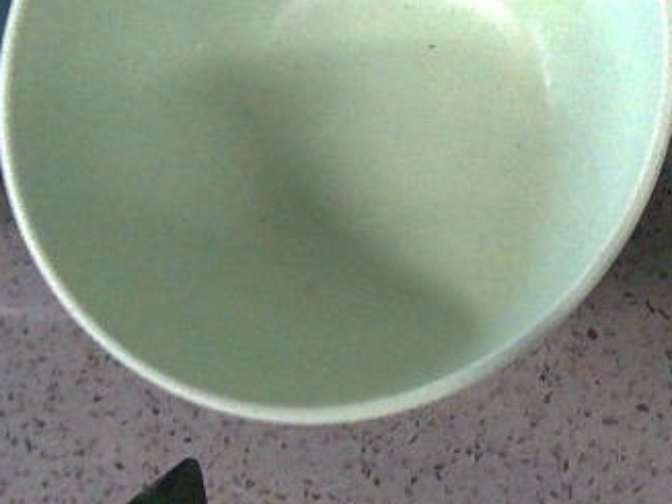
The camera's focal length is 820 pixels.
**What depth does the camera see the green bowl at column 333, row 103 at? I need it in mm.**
214mm.

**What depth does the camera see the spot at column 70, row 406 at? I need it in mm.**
226mm.

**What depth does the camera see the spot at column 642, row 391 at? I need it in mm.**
180mm.

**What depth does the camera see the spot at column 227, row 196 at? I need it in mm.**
213mm.

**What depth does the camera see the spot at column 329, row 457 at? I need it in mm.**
202mm.

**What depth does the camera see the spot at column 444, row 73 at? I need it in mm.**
205mm.

